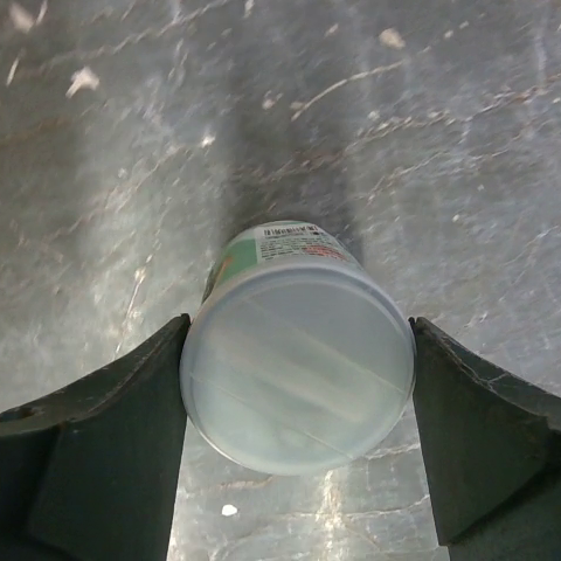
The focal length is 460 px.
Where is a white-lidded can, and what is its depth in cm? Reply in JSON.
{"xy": [298, 361], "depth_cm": 12.3}
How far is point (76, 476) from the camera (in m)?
0.070
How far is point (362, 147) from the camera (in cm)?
17.8
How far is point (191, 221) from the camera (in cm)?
17.9
